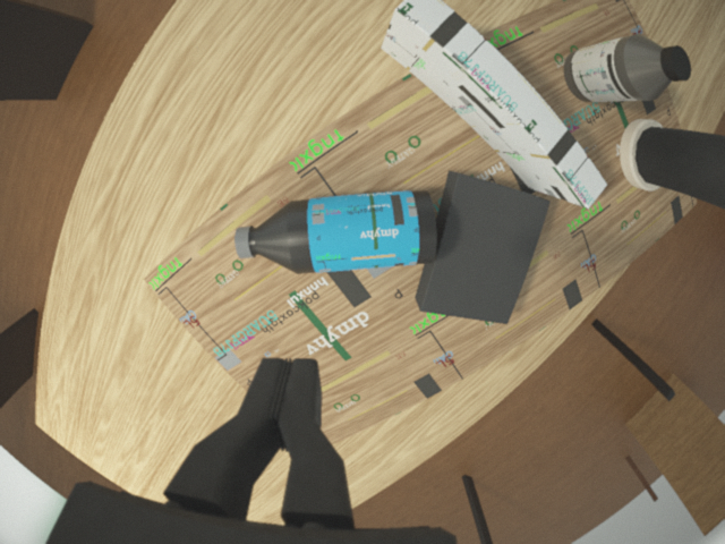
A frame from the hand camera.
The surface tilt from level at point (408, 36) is 90 deg.
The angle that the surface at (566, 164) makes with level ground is 0 deg.
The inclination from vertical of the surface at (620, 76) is 0 deg.
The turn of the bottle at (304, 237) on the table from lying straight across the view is 4 deg.
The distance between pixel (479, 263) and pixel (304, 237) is 17.1 cm.
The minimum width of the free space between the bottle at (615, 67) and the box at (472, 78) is 9.0 cm.
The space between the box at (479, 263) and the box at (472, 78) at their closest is 0.6 cm.
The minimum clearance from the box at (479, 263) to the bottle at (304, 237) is 0.7 cm.
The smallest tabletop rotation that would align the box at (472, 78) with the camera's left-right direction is 39 deg.
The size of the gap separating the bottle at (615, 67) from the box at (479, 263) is 12.6 cm.
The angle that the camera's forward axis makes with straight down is 22 deg.
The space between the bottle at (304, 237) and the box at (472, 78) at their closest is 8.0 cm.
